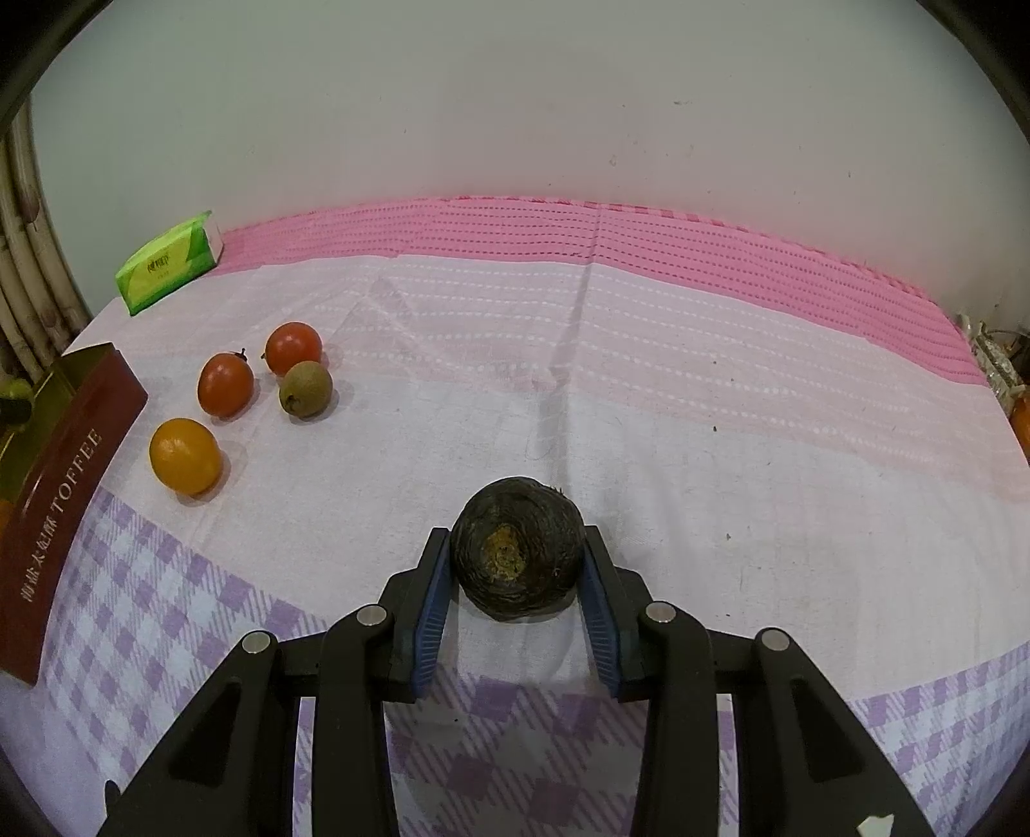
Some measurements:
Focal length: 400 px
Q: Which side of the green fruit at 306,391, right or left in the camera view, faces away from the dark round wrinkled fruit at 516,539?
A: left
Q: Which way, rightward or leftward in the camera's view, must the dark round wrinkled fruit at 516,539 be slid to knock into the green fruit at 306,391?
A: leftward
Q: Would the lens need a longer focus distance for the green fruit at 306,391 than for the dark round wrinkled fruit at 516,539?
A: yes
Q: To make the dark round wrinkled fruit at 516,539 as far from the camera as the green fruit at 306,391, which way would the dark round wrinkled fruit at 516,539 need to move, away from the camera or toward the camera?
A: away from the camera
